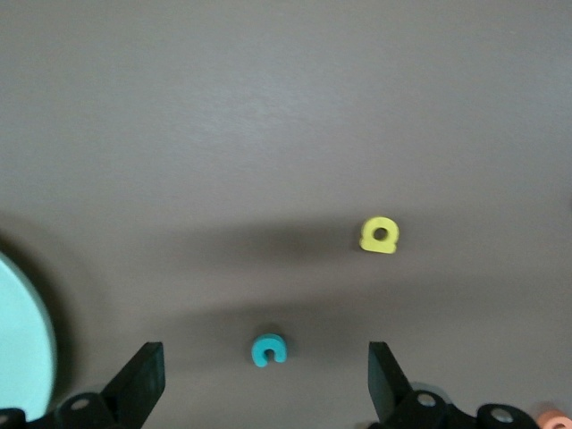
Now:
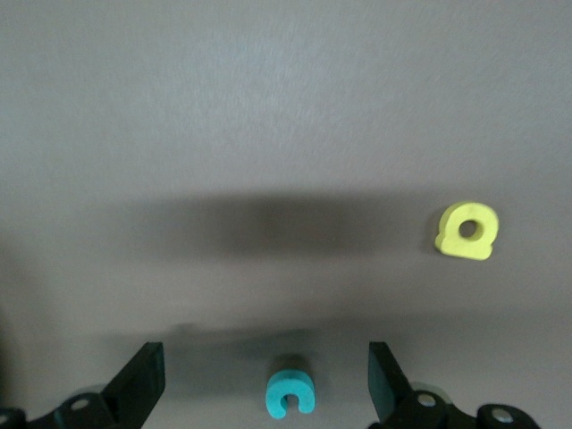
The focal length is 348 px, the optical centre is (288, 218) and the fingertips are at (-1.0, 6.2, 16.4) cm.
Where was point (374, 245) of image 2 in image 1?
[321, 247]
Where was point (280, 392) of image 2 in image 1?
[262, 348]
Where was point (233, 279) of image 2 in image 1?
[234, 276]
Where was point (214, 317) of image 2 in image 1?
[220, 301]
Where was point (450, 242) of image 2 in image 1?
[368, 243]
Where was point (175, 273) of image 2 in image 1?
[195, 275]
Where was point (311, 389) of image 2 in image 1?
[283, 346]
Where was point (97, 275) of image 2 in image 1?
[143, 280]
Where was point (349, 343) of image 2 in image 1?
[307, 314]
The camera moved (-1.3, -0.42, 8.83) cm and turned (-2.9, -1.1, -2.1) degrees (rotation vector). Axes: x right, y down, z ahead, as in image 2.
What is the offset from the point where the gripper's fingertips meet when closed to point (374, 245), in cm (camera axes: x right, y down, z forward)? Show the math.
Same point in image 1: (321, 247)
Lens distortion: small
Without the rotation = (321, 247) rotated by (2.9, 1.1, 2.1) degrees = (327, 231)
Disparity in x = 327 - 374 = -47 px
Pixels from centre = 327 - 288 = 39 px
Depth = (focal length * move right - pixels from centre * move ahead) / disparity = (348 * (-1.3) - 39 * 8.83) / (-47) = (-452.4 - 344.37) / (-47) = -796.77 / (-47) = 17.0 cm
Right of the camera = (x - centre x) * depth / focal length = (374 - 288) * 17.0 / 348 = 4.2 cm
Down from the camera = (y - centre y) * depth / focal length = (245 - 218) * 17.0 / 348 = 1.3 cm
Offset = (right, down, depth) - fingertips = (4.2, 1.3, 17.0) - (-1.0, 6.2, 16.4) = (5.2, -4.9, 0.6) cm
Would the fingertips close on that exact spot? no
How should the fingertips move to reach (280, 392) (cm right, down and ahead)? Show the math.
Same point in image 1: (262, 348)
Lens distortion: small
Without the rotation = (262, 348) rotated by (2.9, 1.1, 2.1) degrees = (265, 327)
Disparity in y = 327 - 392 = -65 px
Pixels from centre = 327 - 218 = 109 px
Depth = (focal length * move down - pixels from centre * move ahead) / disparity = (348 * (-0.42) - 109 * 8.83) / (-65) = (-146.16 - 962.47) / (-65) = -1108.63 / (-65) = 17.1 cm
Right of the camera ~ -0.4 cm
Down from the camera ~ 8.7 cm
Offset = (right, down, depth) - fingertips = (-0.4, 8.7, 17.1) - (-1.0, 6.2, 16.4) = (0.6, 2.5, 0.7) cm
Would the fingertips close on that exact spot? no
